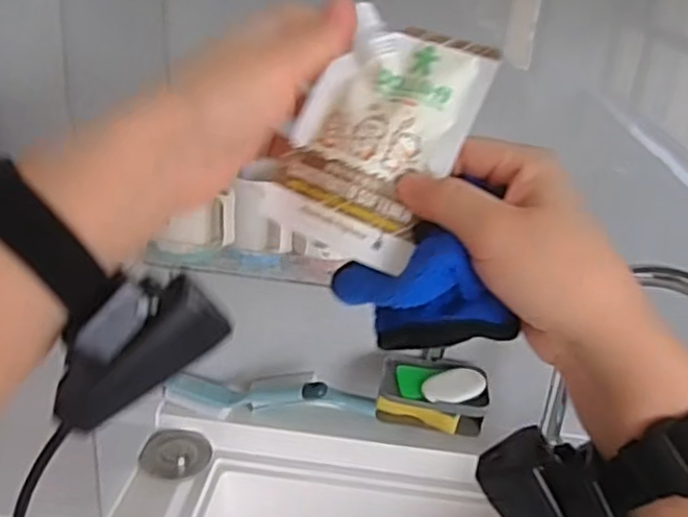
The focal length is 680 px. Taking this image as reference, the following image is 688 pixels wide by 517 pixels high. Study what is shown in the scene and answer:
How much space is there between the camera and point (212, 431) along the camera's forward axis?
0.977 m

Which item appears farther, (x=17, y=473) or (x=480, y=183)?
(x=17, y=473)

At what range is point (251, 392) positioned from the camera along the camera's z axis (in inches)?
37.93

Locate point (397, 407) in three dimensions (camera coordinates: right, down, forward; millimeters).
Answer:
(68, 185, 870)

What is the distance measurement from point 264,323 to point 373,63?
694 millimetres

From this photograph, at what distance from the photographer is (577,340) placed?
276 mm

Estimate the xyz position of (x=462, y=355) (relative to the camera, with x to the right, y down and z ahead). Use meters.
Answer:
(0.159, 0.127, 0.904)

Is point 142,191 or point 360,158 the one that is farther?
point 360,158

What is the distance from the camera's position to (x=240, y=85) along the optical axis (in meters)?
0.283

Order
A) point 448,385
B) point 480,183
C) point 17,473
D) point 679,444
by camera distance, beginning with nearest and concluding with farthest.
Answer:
point 679,444
point 480,183
point 17,473
point 448,385

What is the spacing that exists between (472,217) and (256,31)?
0.403 feet

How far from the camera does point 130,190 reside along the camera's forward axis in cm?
26.3

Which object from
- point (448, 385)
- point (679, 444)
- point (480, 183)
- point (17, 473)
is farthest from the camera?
point (448, 385)

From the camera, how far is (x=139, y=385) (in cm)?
27.0

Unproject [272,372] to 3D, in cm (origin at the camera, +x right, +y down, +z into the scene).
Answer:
(-10.0, 15.8, 97.6)

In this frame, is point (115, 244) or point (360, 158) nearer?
point (115, 244)

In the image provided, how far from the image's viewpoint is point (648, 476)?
0.265 m

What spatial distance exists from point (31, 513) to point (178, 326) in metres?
0.588

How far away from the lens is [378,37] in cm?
33.1

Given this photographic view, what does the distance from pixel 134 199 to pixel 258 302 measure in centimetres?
72.7

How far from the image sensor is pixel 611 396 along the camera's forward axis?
0.272m

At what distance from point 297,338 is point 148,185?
721mm

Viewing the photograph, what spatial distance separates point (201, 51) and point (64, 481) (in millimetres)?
633
